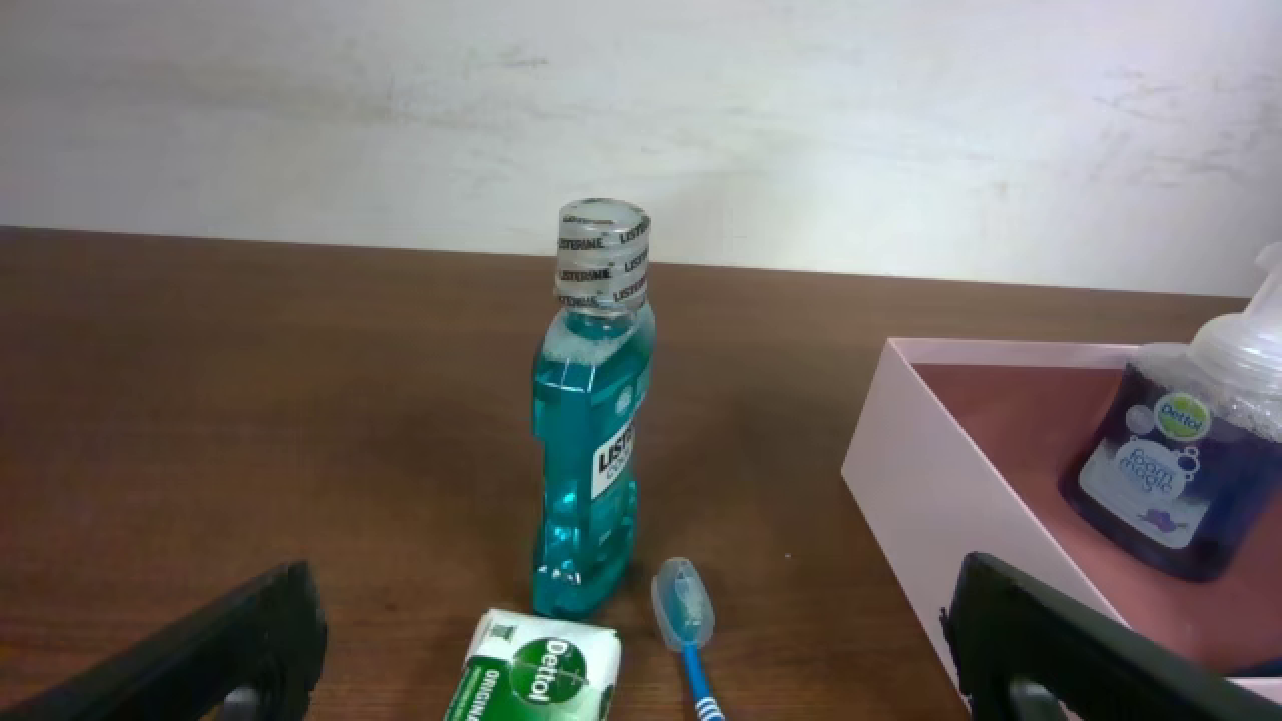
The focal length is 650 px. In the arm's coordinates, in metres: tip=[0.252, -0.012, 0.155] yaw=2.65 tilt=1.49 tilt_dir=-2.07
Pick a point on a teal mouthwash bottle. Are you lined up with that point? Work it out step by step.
Teal mouthwash bottle: pixel (597, 341)
Where the gripper would land if lowered straight down: below the image
Error right in the image: about -0.011 m
Error up in the image: about 0.131 m
Image right, in the arm's axes = (cos(yaw), sin(yaw)) = (cos(2.65), sin(2.65)) = (-0.882, 0.472)
Image up, in the arm's axes = (-sin(yaw), cos(yaw)) = (-0.472, -0.882)
Move = error right * image right + error up * image up = -0.011 * (-0.882, 0.472) + 0.131 * (-0.472, -0.882) = (-0.052, -0.121) m
Target = tip + move = (0.252, -0.012) + (-0.052, -0.121) = (0.200, -0.133) m
Length of the move = sqrt((-0.052)^2 + (-0.121)^2) = 0.132 m
Lined up (within 0.02 m)? 0.132 >= 0.02, so no
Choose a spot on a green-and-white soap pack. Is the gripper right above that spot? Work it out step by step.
Green-and-white soap pack: pixel (541, 667)
Where the gripper would land if lowered straight down: below the image
Error right in the image: about -0.021 m
Error up in the image: about 0.076 m
Image right, in the arm's axes = (cos(yaw), sin(yaw)) = (cos(2.65), sin(2.65)) = (-0.882, 0.472)
Image up, in the arm's axes = (-sin(yaw), cos(yaw)) = (-0.472, -0.882)
Move = error right * image right + error up * image up = -0.021 * (-0.882, 0.472) + 0.076 * (-0.472, -0.882) = (-0.017, -0.077) m
Target = tip + move = (0.252, -0.012) + (-0.017, -0.077) = (0.235, -0.089) m
Length of the move = sqrt((-0.017)^2 + (-0.077)^2) = 0.079 m
Lined up (within 0.02 m)? 0.079 >= 0.02, so no
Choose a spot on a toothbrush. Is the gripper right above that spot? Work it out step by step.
Toothbrush: pixel (678, 593)
Where the gripper would land if lowered straight down: below the image
Error right in the image: about 0.030 m
Error up in the image: about 0.122 m
Image right, in the arm's axes = (cos(yaw), sin(yaw)) = (cos(2.65), sin(2.65)) = (-0.882, 0.472)
Image up, in the arm's axes = (-sin(yaw), cos(yaw)) = (-0.472, -0.882)
Move = error right * image right + error up * image up = 0.030 * (-0.882, 0.472) + 0.122 * (-0.472, -0.882) = (-0.084, -0.093) m
Target = tip + move = (0.252, -0.012) + (-0.084, -0.093) = (0.168, -0.105) m
Length of the move = sqrt((-0.084)^2 + (-0.093)^2) = 0.125 m
Lined up (within 0.02 m)? 0.125 >= 0.02, so no
